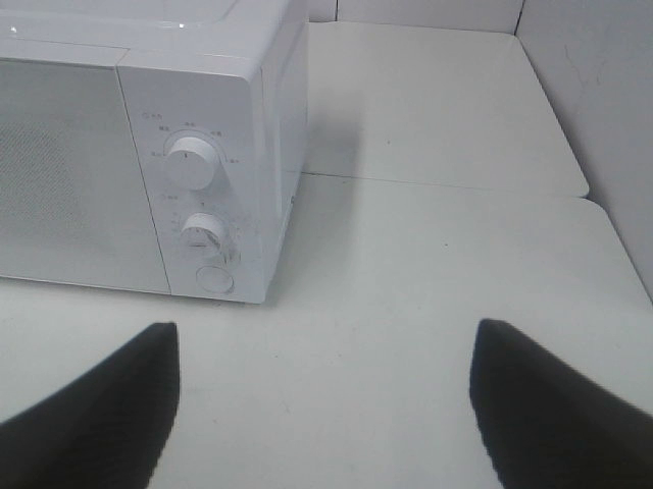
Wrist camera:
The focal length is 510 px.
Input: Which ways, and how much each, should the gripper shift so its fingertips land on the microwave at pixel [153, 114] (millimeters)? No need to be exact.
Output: left 118 millimeters, up 15 millimeters, forward 273 millimeters
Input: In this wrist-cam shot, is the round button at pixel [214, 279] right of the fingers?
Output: no
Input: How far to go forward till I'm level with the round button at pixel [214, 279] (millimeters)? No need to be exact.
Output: approx. 330 millimeters
